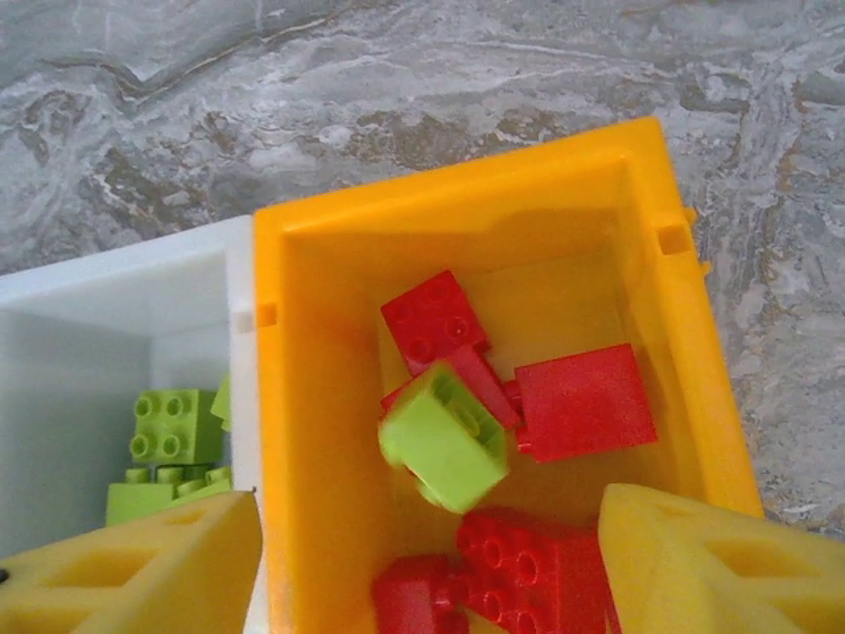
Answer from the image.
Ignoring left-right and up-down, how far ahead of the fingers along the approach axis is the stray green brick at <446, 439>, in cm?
4.7 cm
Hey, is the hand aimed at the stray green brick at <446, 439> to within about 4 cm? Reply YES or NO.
YES
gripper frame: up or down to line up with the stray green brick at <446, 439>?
Down
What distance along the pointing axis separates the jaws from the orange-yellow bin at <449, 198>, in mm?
78 mm
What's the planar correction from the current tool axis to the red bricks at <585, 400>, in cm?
Right 5.1 cm, then down 2.3 cm
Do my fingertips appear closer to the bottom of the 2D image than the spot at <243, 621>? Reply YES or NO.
NO
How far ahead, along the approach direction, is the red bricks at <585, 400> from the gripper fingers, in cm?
6.8 cm
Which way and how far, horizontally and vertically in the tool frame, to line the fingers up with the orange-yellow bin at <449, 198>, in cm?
Right 0.6 cm, then up 4.0 cm
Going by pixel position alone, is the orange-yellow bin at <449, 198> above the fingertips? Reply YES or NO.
YES
